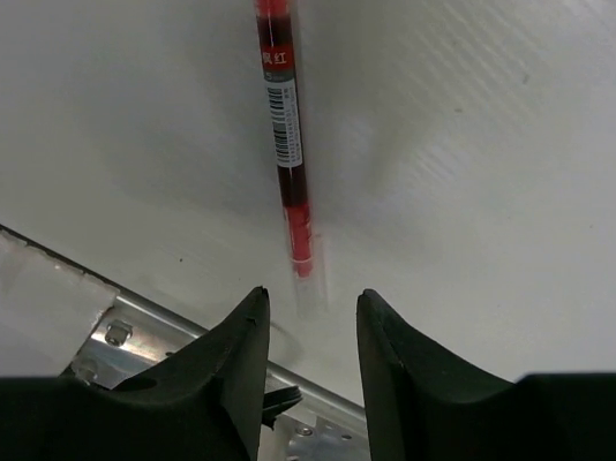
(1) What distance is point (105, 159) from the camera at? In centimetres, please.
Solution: The depth is 17.2 centimetres.
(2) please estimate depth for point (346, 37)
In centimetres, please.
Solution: 12.8 centimetres from the camera.
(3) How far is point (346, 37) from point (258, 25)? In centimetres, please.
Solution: About 2.5 centimetres apart.
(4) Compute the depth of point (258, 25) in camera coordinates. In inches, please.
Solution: It's roughly 4.9 inches from the lens.
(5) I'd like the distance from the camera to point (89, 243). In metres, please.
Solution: It's roughly 0.207 metres from the lens.
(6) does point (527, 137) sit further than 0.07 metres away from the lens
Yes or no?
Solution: Yes
